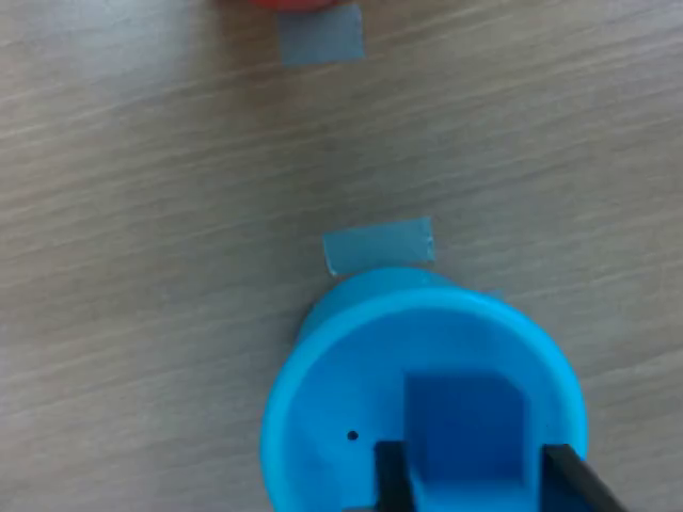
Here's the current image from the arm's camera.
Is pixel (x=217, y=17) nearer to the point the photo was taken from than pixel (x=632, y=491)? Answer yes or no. Yes.
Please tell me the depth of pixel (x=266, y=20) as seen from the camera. Roughly 244 mm.
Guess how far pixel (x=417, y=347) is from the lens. Roughly 266 mm.
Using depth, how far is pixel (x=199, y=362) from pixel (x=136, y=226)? Roughly 61 mm.
